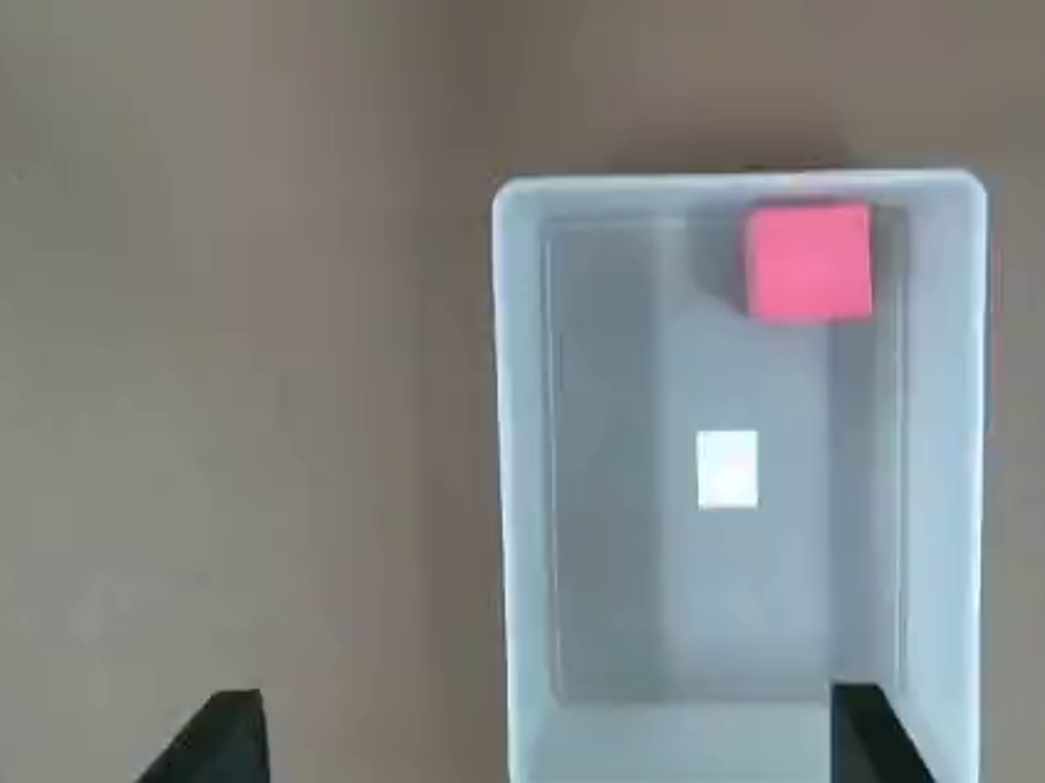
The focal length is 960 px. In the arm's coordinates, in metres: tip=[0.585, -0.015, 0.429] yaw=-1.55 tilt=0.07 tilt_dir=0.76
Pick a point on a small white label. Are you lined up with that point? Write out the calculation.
Small white label: at (724, 452)
Where the gripper would land: (632, 402)
Offset right in the picture ≈ 0.054 m
Offset up in the picture ≈ -0.030 m
Picture right, in the arm's axes = (cos(yaw), sin(yaw)) = (cos(-1.55), sin(-1.55)) = (0.021, -1.000)
Picture up, in the arm's axes = (-sin(yaw), cos(yaw)) = (1.000, 0.021)
Move = offset right * picture right + offset up * picture up = 0.054 * (0.021, -1.000) + (-0.030) * (1.000, 0.021) = (-0.029, -0.055) m
New position = tip + move = (0.585, -0.015) + (-0.029, -0.055) = (0.556, -0.070) m
Length of the move = sqrt((-0.029)^2 + (-0.055)^2) = 0.062 m
Lined up (within 0.02 m)? 0.062 >= 0.02, so no
